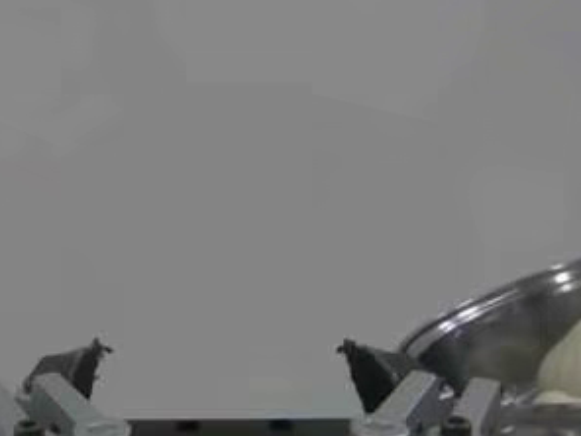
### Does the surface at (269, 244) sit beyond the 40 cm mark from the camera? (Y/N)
Y.

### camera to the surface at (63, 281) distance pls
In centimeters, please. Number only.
64.8

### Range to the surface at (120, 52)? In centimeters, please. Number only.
64.7

